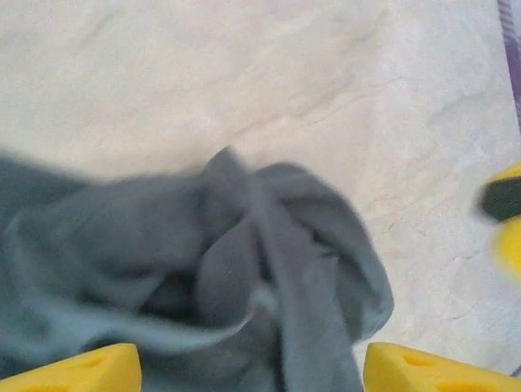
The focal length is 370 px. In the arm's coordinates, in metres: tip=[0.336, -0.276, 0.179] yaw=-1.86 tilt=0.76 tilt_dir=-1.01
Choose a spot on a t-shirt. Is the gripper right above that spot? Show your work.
T-shirt: pixel (237, 261)
Where the gripper would land: (155, 319)
Gap right in the image ≈ 0.040 m
Gap up in the image ≈ 0.026 m
Image right, in the arm's axes = (cos(yaw), sin(yaw)) = (cos(-1.86), sin(-1.86)) = (-0.285, -0.958)
Image up, in the arm's axes = (-sin(yaw), cos(yaw)) = (0.958, -0.285)
Move = gap right × image right + gap up × image up = 0.040 × (-0.285, -0.958) + 0.026 × (0.958, -0.285) = (0.014, -0.046) m
Target = tip + move = (0.336, -0.276) + (0.014, -0.046) = (0.350, -0.322) m
Length of the move = √(0.014² + (-0.046)²) = 0.048 m
Lined up (within 0.02 m)? 0.048 ≥ 0.02, so no
